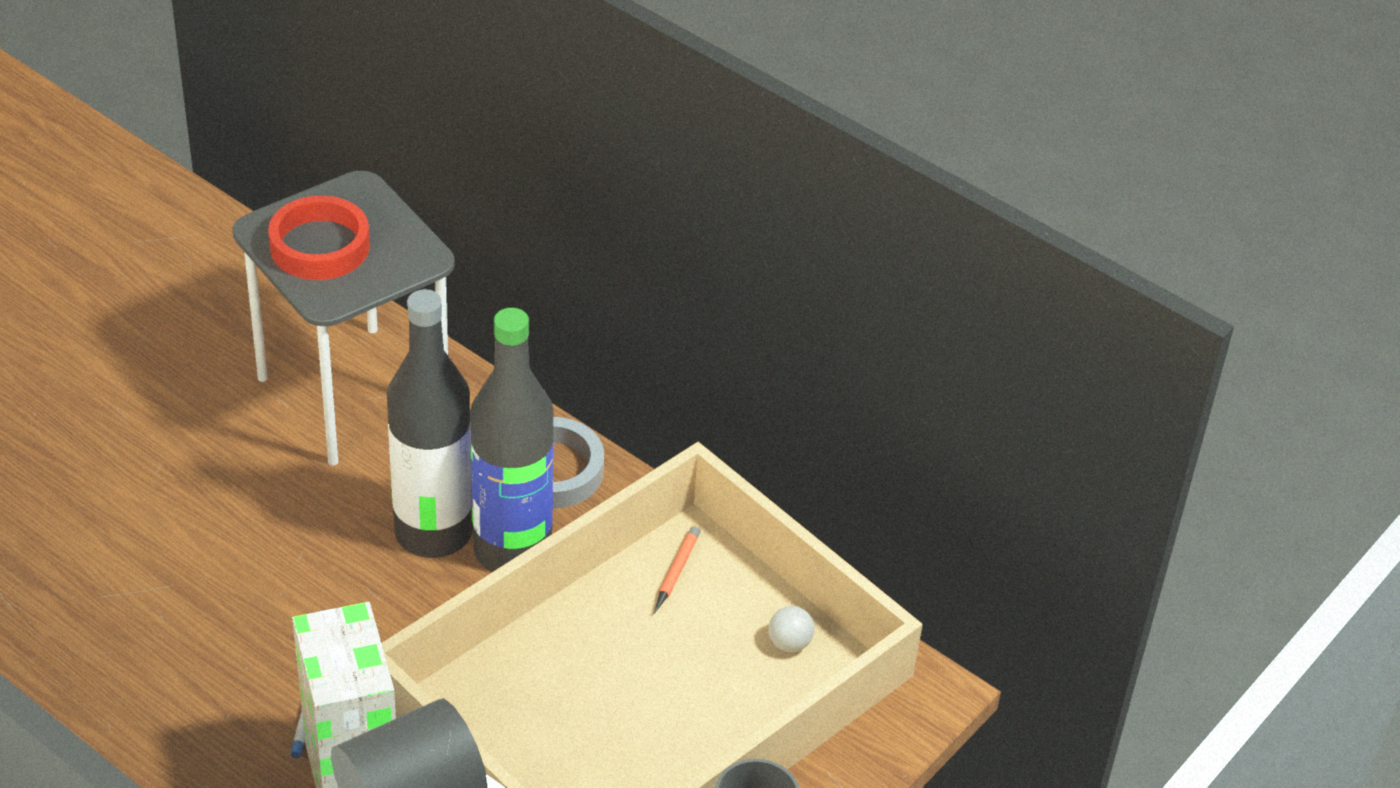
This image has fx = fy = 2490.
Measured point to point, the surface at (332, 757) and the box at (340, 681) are 44cm apart.
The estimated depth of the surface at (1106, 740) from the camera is 272cm.
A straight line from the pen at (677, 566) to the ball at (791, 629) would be 14cm long.
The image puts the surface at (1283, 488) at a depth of 355cm.
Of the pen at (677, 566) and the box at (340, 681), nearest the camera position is the box.
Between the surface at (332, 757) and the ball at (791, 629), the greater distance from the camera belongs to the ball at (791, 629).
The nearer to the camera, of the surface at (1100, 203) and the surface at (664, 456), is the surface at (664, 456).
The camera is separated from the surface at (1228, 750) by 157cm.
